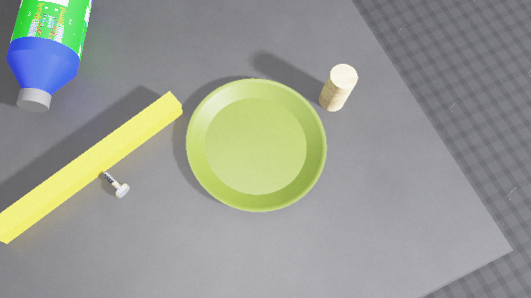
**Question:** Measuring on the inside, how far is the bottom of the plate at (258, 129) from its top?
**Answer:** 8 millimetres

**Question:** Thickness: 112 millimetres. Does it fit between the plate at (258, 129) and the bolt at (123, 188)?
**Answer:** no

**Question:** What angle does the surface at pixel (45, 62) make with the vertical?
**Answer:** 46 degrees

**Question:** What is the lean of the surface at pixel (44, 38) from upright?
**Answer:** 76 degrees

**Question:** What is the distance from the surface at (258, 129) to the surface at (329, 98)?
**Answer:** 78 millimetres

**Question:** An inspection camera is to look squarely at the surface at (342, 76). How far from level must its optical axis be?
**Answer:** 90 degrees

